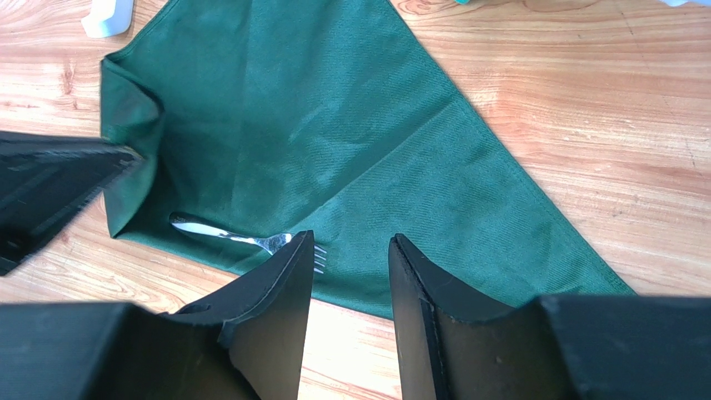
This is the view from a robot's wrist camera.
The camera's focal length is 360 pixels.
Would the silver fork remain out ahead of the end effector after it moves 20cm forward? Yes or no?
no
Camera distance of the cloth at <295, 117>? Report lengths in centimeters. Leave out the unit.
29.2
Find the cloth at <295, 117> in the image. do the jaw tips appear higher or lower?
lower
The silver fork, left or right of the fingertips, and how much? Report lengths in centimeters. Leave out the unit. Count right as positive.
-14.5
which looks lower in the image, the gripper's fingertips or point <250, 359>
point <250, 359>
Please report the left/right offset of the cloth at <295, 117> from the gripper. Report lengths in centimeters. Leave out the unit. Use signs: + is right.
-4.5
